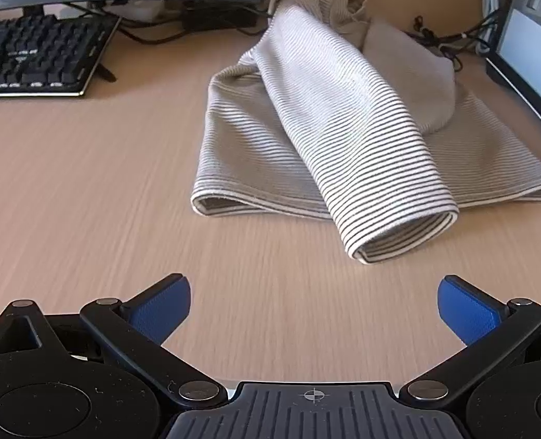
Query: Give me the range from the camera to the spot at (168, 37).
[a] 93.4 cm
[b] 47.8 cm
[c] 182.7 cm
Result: [b] 47.8 cm
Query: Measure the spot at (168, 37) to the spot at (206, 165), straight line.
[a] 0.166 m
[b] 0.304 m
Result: [b] 0.304 m
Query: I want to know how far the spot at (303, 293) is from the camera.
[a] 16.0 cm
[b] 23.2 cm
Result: [b] 23.2 cm
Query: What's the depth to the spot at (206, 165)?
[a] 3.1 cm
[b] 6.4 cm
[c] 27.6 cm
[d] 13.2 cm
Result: [c] 27.6 cm
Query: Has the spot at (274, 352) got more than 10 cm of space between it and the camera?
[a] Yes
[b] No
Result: [a] Yes
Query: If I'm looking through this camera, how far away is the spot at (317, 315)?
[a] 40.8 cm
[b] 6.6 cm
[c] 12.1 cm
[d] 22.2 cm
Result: [d] 22.2 cm
